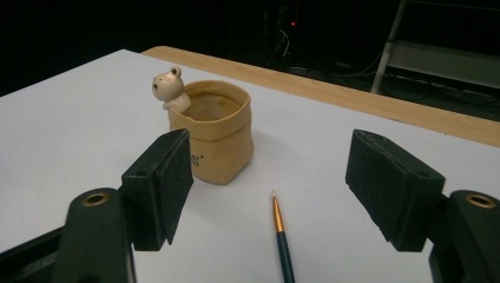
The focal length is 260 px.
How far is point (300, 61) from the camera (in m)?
1.98
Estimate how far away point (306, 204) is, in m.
0.23
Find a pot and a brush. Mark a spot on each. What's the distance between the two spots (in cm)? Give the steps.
Pot: at (215, 133), depth: about 21.0 cm
Brush: at (282, 235), depth: about 20.3 cm
Gap across the image: about 9.7 cm
Depth gap = 21.0 - 20.3 = 0.7 cm
Distance = sqrt(gap across the image^2 + depth gap^2) = sqrt(9.7^2 + 0.7^2) = 9.7 cm
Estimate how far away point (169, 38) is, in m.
1.16
